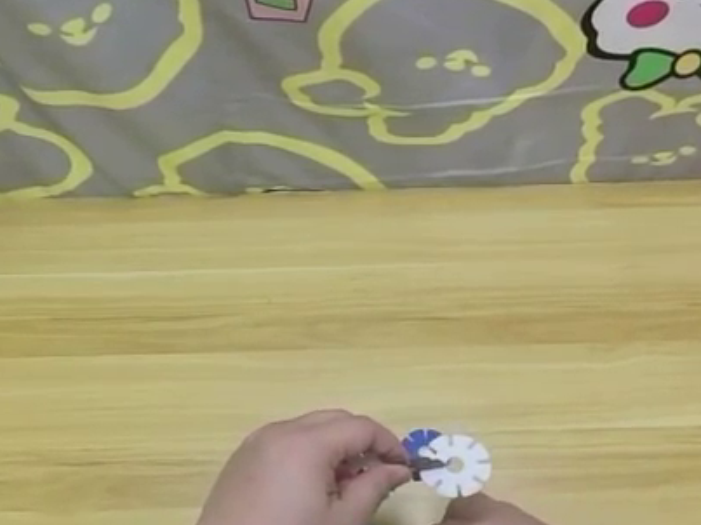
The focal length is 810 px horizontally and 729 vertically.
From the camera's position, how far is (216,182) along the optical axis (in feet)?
2.454

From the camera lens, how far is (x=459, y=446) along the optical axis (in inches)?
18.53

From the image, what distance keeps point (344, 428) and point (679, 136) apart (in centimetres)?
45.4

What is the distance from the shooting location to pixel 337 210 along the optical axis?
0.746m

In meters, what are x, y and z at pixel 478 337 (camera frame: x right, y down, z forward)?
(0.107, 0.069, 0.661)

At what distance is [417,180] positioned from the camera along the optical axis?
2.458 feet

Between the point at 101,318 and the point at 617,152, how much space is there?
0.477 meters

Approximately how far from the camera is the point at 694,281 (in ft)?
2.243

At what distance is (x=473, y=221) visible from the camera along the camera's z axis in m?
0.733

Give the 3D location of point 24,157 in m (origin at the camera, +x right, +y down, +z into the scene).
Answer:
(-0.282, -0.100, 0.720)

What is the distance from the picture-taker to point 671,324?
66.0cm

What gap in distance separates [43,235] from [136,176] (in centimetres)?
10.4

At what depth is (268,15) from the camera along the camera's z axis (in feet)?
1.928

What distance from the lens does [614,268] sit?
27.54 inches

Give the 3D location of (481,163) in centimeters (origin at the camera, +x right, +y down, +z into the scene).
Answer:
(11.9, -9.8, 73.1)
